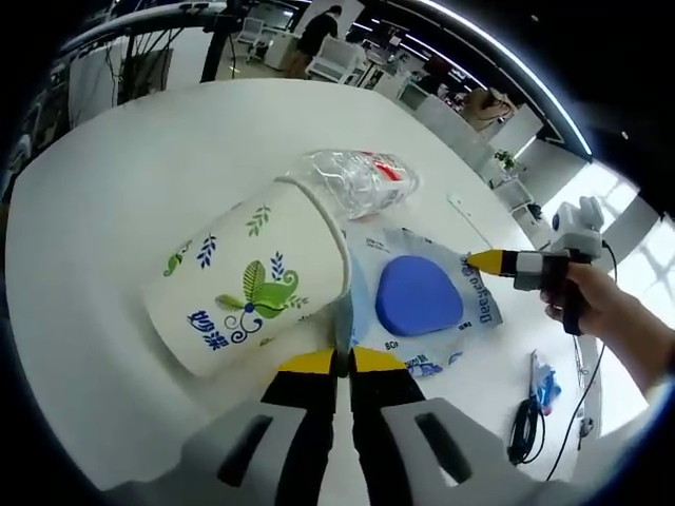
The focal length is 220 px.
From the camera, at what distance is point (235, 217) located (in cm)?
8.0

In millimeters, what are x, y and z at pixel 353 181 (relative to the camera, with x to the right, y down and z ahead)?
(7, -51, 158)

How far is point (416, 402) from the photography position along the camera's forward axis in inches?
2.40

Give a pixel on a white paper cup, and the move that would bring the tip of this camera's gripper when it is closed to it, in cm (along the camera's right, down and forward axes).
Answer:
[248, 285], offset (-3.1, -3.8, -5.3)

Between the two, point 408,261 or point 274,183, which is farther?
point 408,261

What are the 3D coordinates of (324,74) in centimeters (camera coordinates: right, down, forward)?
(-24.2, -213.1, 205.0)

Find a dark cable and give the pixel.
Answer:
[524, 427]

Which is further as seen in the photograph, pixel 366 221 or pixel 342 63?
pixel 342 63

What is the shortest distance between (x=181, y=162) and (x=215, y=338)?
0.169 m

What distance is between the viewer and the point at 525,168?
399.9cm

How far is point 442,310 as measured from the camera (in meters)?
0.183

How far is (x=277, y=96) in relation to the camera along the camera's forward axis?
12.16 inches

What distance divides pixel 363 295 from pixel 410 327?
4.6cm

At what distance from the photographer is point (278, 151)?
0.217m

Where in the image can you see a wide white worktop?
[127, 179]

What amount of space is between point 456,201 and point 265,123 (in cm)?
37.2

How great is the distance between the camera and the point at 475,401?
156 mm

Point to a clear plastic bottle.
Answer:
(353, 179)

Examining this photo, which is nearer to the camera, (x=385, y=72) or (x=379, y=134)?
(x=379, y=134)

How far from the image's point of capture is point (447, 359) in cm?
16.0

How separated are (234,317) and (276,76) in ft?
12.515
